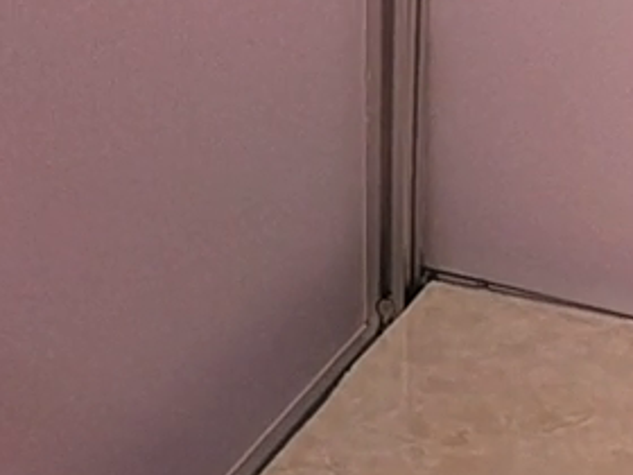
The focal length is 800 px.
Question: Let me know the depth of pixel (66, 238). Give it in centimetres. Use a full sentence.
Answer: The estimated depth of pixel (66, 238) from the camera is 29.8 cm.

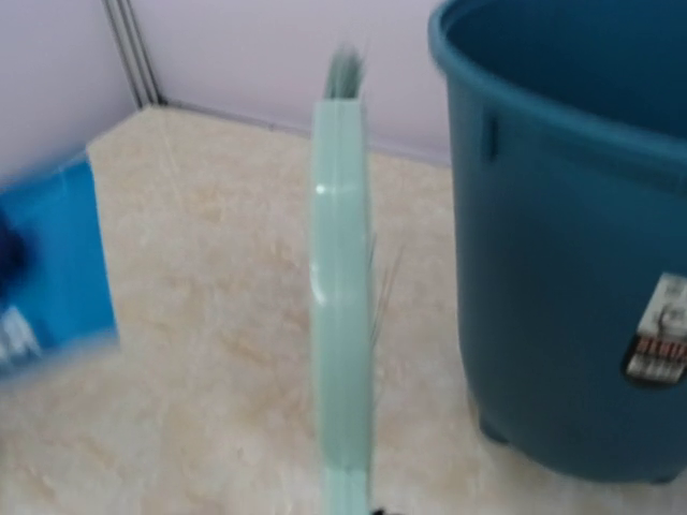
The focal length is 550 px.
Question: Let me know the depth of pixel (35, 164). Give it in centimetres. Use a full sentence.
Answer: The estimated depth of pixel (35, 164) from the camera is 78.5 cm.

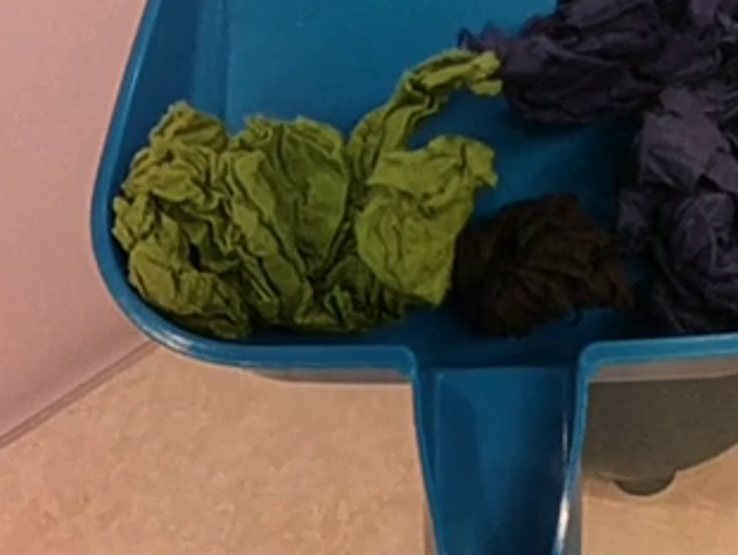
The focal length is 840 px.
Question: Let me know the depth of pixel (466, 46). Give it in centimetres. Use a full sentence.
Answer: The estimated depth of pixel (466, 46) from the camera is 13.0 cm.

